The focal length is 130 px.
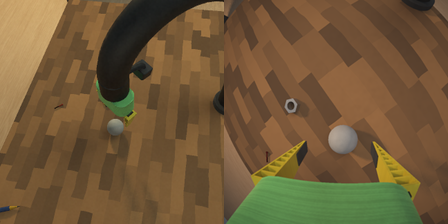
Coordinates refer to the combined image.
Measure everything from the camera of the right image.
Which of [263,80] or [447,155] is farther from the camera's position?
[263,80]

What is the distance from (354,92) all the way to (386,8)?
0.649 ft

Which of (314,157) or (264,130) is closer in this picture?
(314,157)

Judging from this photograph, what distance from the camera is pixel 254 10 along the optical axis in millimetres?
260

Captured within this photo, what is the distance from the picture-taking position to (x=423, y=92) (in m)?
0.197

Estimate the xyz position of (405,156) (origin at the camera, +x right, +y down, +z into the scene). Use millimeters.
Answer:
(132, 85, 212)

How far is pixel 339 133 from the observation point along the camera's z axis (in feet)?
0.626

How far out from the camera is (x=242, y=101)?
0.282m

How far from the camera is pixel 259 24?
257 millimetres

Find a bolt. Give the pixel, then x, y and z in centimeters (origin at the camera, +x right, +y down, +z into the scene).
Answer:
(267, 156), at (-16.8, 10.6, 27.2)

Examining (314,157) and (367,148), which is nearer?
(367,148)

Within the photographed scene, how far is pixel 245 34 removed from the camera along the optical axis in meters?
0.270

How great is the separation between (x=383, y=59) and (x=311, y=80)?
13.8cm

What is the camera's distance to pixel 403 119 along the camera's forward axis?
209 mm

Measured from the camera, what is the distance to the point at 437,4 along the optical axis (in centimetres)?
60.0

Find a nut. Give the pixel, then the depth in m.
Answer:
(289, 105), 0.244 m

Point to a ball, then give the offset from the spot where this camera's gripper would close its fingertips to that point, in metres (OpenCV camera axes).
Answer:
(343, 139), offset (0.007, -0.002, 0.035)

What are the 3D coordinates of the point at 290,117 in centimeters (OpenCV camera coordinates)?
(-9.4, 1.2, 25.3)

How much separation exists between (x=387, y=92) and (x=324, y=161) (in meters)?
0.177

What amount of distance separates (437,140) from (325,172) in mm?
239
